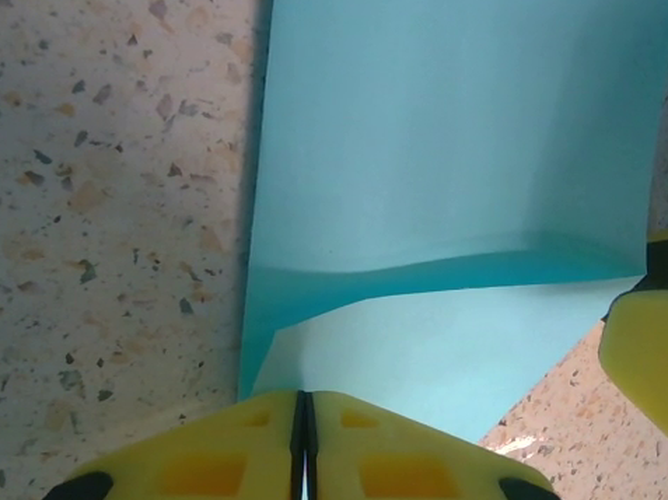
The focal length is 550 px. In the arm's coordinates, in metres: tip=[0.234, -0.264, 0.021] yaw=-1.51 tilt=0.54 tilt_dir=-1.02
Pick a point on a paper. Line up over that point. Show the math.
Paper: pixel (471, 35)
Going straight down, the gripper lands at: (285, 393)
Gap right in the image ≈ 0.040 m
Gap up in the image ≈ 0.065 m
Image right, in the arm's axes = (cos(yaw), sin(yaw)) = (cos(-1.51), sin(-1.51)) = (0.061, -0.998)
Image up, in the arm's axes = (-sin(yaw), cos(yaw)) = (0.998, 0.061)
Move = gap right × image right + gap up × image up = 0.040 × (0.061, -0.998) + 0.065 × (0.998, 0.061) = (0.067, -0.036) m
Target = tip + move = (0.234, -0.264) + (0.067, -0.036) = (0.301, -0.300) m
Distance to move = √(0.067² + (-0.036)²) = 0.076 m
Lined up before moving (within 0.02 m)? 0.076 ≥ 0.02, so no
